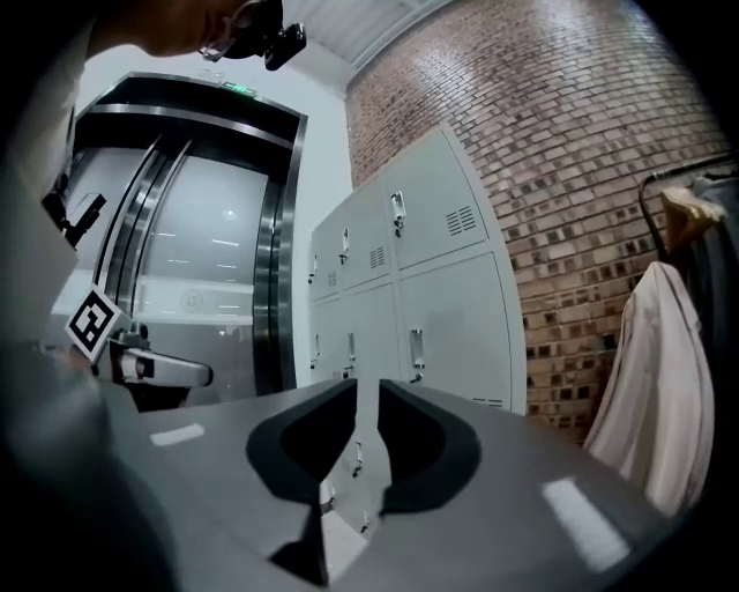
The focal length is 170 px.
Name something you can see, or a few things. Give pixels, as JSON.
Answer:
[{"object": "lockers", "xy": [427, 278]}]

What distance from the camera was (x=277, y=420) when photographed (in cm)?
5.2
